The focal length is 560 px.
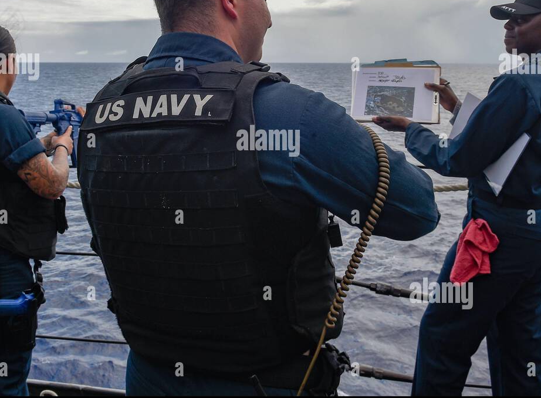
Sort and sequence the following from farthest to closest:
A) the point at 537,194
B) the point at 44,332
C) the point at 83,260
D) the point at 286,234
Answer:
the point at 83,260 → the point at 44,332 → the point at 537,194 → the point at 286,234

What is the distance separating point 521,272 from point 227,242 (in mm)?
1813

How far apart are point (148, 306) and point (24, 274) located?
1745 mm

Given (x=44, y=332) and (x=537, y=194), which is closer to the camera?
(x=537, y=194)

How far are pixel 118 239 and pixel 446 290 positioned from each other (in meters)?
1.82

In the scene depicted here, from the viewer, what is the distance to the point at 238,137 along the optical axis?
1406 millimetres

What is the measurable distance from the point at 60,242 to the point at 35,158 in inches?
485

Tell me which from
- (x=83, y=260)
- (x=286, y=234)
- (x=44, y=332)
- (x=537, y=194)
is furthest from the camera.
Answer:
(x=83, y=260)

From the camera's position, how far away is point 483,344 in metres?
9.97

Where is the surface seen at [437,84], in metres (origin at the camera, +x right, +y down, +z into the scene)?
(0.80, -0.54, 2.64)

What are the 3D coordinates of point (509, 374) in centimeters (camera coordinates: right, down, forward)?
(122, 89, 292)

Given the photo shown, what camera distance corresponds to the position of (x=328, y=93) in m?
34.2

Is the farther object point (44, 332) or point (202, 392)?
point (44, 332)

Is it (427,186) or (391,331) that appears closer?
(427,186)

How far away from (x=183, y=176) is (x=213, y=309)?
1.21 ft

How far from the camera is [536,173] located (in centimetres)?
262

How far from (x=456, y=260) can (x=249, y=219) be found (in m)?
1.63

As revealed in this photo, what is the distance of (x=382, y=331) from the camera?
388 inches

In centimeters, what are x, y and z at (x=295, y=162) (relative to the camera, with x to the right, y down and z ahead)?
(6, -9, 137)

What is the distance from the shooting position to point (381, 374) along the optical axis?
311 cm

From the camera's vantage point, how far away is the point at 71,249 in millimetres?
13118

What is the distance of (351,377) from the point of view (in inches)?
328

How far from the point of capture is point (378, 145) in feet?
4.67
